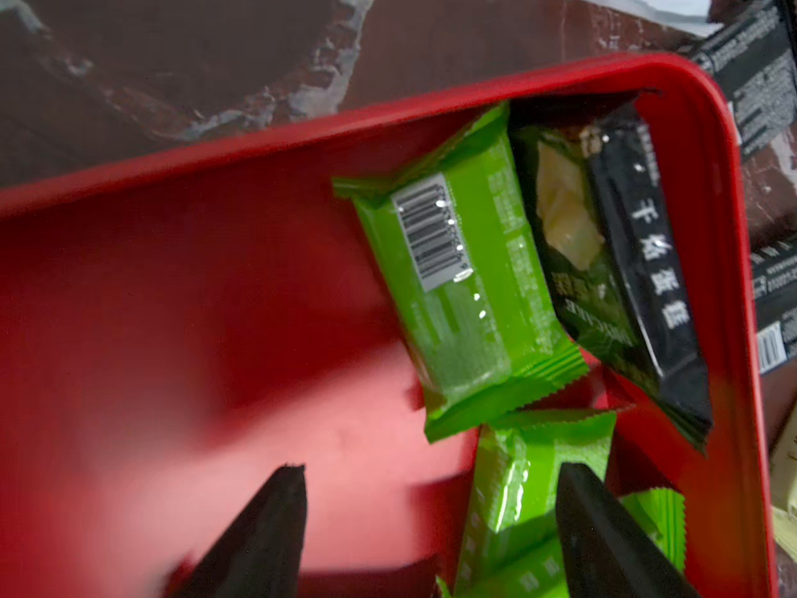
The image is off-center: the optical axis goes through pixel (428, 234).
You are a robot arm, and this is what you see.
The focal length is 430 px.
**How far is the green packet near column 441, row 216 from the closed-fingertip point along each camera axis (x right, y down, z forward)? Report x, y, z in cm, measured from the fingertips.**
[0.3, -5.6, 1.8]

